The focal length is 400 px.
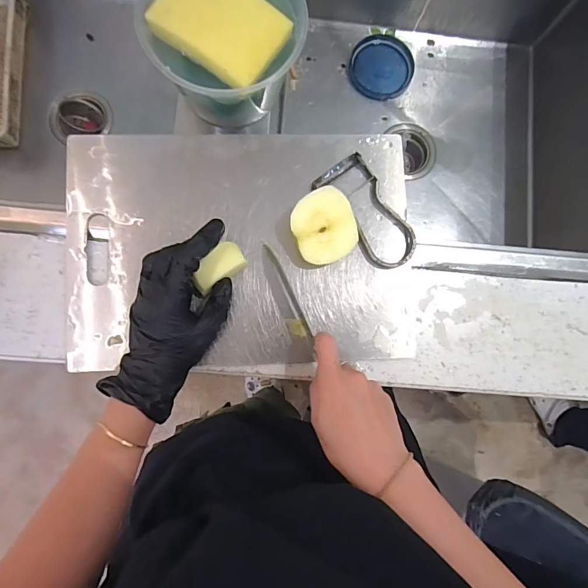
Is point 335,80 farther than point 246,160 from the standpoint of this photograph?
Yes

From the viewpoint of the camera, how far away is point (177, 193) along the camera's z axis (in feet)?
1.288

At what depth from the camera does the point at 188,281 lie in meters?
0.326

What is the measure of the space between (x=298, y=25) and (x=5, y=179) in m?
0.625

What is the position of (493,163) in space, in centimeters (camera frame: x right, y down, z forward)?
(36.3, -23.8, 72.9)

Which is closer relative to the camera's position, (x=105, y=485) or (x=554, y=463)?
(x=105, y=485)

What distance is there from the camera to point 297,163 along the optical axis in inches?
15.94

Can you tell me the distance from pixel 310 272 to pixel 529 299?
23.1 centimetres

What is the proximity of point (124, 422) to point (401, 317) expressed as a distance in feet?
0.879

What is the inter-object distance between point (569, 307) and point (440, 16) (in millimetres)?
605

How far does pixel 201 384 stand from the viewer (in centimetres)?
118.1

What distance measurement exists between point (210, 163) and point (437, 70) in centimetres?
57.9

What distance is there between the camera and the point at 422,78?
75.2 cm

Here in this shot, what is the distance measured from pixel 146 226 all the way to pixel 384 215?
9.29 inches

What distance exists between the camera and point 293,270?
1.299 ft

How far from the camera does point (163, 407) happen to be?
335 millimetres

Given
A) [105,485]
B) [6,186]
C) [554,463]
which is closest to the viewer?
[105,485]

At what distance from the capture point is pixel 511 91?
2.560ft

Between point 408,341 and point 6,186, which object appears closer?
point 408,341

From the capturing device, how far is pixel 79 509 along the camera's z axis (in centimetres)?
27.8

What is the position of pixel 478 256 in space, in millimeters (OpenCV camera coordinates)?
(202, -41, 439)

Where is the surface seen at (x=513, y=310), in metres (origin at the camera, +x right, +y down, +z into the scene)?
(0.226, 0.017, 0.412)

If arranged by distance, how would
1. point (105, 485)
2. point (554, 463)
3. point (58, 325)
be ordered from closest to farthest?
point (105, 485) → point (58, 325) → point (554, 463)
